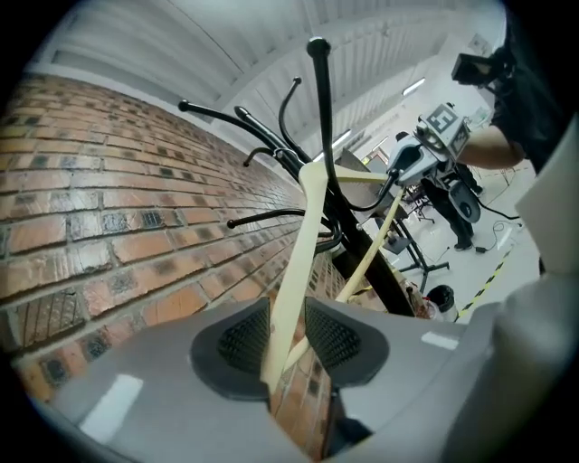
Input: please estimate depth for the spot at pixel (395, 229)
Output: around 1466 mm
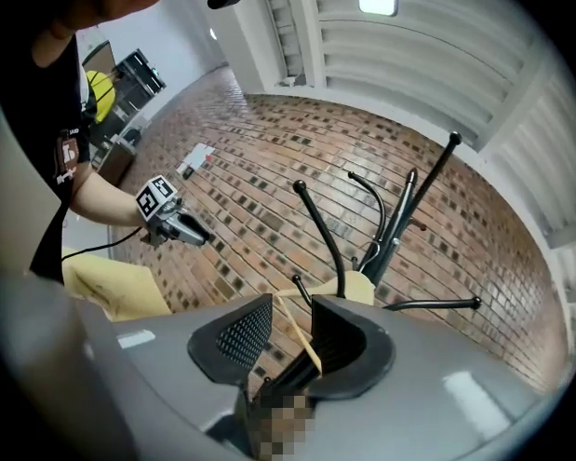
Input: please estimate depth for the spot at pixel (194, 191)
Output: around 813 mm
